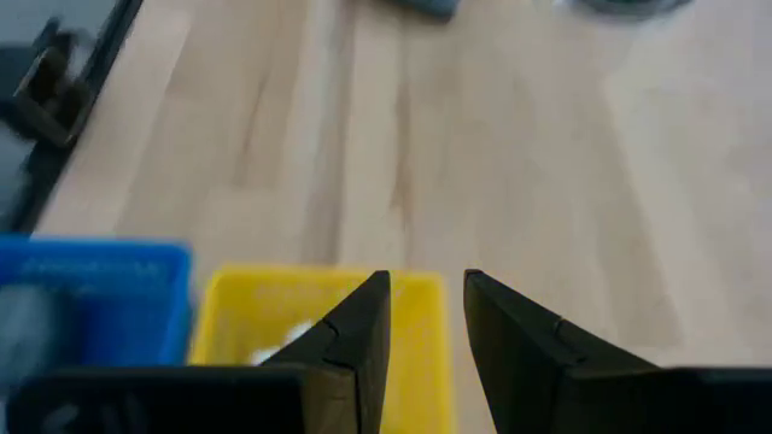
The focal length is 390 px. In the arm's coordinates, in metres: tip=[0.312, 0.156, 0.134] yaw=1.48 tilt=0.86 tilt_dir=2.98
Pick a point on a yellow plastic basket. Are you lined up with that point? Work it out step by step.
Yellow plastic basket: at (416, 303)
Where the gripper would land if lowered vertically: (387, 364)
Offset right in the image ≈ 0.012 m
Offset up in the image ≈ 0.024 m
Image right, in the arm's axes = (cos(yaw), sin(yaw)) = (cos(1.48), sin(1.48)) = (0.091, 0.996)
Image up, in the arm's axes = (-sin(yaw), cos(yaw)) = (-0.996, 0.091)
Move = offset right * image right + offset up * image up = 0.012 * (0.091, 0.996) + 0.024 * (-0.996, 0.091) = (-0.023, 0.014) m
Goal = tip + move = (0.312, 0.156) + (-0.023, 0.014) = (0.289, 0.170) m
Length of the move = sqrt((-0.023)^2 + 0.014^2) = 0.027 m
Lined up (within 0.02 m)? 0.027 >= 0.02, so no
